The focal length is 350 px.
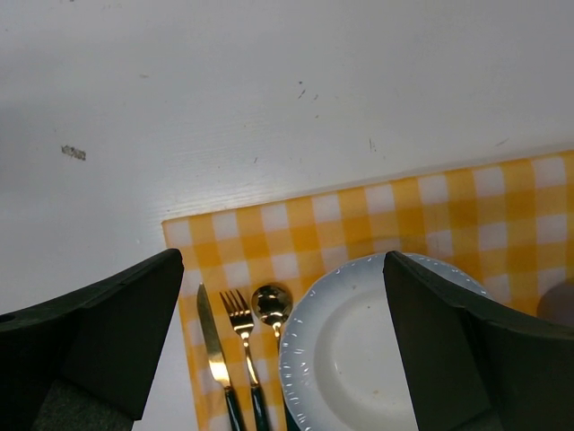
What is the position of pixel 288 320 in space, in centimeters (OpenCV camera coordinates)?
(-0.6, 9.7, 32.0)

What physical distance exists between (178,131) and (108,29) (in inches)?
5.34

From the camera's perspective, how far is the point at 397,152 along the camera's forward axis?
1.116 ft

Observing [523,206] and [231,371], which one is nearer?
[523,206]

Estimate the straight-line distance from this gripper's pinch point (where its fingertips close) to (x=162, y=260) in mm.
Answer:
47

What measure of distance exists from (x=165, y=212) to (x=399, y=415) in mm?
309

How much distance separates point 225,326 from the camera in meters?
0.363

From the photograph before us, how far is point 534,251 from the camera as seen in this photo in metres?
0.318

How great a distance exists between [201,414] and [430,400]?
13.55 inches

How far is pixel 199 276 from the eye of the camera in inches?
14.28

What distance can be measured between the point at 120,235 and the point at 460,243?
34.6 centimetres

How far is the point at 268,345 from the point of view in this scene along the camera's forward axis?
1.178ft

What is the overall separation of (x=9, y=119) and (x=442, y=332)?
488mm

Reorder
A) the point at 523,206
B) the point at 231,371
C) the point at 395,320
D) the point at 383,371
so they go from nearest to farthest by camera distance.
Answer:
the point at 395,320, the point at 523,206, the point at 383,371, the point at 231,371

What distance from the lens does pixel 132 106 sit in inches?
14.66

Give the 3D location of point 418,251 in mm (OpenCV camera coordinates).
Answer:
(115, 36, 328)

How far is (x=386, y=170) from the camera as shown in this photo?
1.122ft

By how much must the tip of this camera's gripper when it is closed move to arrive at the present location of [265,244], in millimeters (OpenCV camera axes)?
(-24, 12, 199)

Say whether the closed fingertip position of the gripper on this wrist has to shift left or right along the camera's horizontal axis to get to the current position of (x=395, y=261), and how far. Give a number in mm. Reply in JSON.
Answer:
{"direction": "right", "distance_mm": 44}

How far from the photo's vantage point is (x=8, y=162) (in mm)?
393

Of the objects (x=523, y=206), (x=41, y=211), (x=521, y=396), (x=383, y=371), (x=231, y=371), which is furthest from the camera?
(x=41, y=211)

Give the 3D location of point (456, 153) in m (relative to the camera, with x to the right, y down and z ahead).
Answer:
(0.153, -0.057, 0.333)

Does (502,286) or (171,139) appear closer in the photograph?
(502,286)

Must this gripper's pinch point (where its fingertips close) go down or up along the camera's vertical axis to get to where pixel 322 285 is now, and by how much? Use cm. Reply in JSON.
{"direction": "down", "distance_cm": 4.6}

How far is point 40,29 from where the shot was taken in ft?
1.252

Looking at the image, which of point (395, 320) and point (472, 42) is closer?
point (395, 320)

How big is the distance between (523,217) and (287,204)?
0.706 ft
